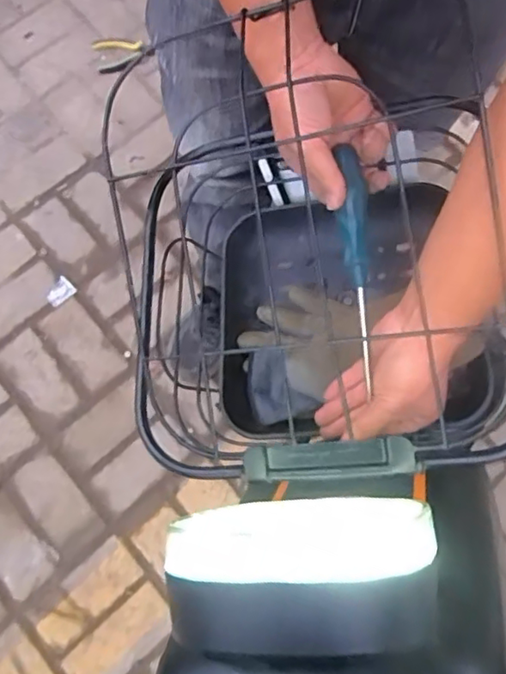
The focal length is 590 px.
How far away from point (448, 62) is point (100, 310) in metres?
0.789

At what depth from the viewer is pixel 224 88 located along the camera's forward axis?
23.81 inches

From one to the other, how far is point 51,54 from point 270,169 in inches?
36.17

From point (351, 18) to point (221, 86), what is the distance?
15.8 centimetres

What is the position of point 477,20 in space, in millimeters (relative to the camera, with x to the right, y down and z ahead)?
(202, -285, 504)

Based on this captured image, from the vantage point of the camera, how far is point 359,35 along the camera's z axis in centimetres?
52.7

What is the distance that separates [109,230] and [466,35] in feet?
2.667

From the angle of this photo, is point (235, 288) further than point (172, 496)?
No

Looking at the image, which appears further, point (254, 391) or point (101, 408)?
point (101, 408)

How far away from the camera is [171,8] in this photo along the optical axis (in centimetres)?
56.0

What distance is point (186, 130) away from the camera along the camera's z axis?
682 millimetres

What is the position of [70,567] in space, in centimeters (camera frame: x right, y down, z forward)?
(-30.4, 38.2, 103.1)

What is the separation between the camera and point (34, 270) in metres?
1.152

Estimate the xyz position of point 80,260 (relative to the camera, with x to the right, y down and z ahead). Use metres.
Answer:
(-0.336, -0.153, 1.160)

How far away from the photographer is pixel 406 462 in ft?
1.292

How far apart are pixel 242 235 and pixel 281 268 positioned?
2.28 inches

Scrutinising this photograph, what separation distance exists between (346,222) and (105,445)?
757mm

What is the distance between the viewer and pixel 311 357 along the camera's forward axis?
573 mm

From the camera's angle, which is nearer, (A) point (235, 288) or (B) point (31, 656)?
(A) point (235, 288)

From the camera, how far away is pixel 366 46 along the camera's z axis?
0.541 m

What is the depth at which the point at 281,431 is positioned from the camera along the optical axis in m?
0.572
